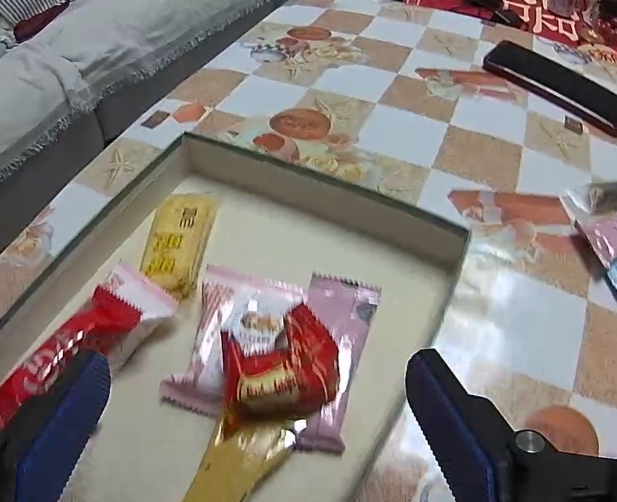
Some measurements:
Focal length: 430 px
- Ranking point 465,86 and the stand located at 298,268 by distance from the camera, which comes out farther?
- Not in this picture.
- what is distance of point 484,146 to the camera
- Approximately 312 millimeters.
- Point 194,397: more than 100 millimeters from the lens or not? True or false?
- True.
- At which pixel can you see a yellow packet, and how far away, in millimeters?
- 180,242, 249 millimeters
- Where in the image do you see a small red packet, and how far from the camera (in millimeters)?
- 280,370, 169 millimeters
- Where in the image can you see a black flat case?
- 557,83
